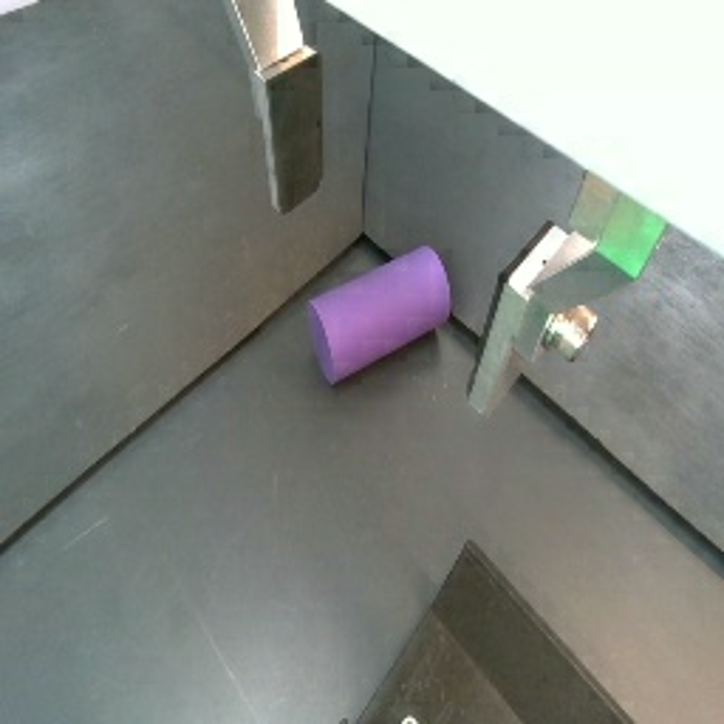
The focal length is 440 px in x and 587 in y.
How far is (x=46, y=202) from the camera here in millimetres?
282

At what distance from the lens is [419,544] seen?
0.937ft

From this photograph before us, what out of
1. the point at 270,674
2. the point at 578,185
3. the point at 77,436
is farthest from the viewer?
the point at 578,185

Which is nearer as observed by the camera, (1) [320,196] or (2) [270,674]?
(2) [270,674]

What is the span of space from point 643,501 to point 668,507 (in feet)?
0.053

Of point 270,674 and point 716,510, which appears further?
point 716,510

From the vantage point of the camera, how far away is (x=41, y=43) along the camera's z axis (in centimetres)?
27.8

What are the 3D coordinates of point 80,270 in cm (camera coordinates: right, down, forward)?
(-18.2, -4.8, 29.3)

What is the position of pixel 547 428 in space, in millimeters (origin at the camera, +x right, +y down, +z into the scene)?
(143, 35, 326)

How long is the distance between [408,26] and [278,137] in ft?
0.228

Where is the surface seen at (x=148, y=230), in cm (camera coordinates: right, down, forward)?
(-14.6, -7.2, 31.3)

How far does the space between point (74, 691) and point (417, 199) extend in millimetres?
351

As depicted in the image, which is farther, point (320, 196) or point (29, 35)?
point (320, 196)

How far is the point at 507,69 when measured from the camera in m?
0.072

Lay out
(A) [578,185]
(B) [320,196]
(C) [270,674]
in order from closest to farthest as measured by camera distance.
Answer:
(C) [270,674]
(A) [578,185]
(B) [320,196]

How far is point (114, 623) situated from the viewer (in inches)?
10.34

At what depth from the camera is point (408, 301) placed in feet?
1.066

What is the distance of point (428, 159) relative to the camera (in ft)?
1.239

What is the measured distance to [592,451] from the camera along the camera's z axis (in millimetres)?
318

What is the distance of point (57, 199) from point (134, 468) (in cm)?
14.2

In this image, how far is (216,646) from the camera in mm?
258

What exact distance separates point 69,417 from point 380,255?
0.862ft

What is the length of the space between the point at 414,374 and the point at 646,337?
160 mm
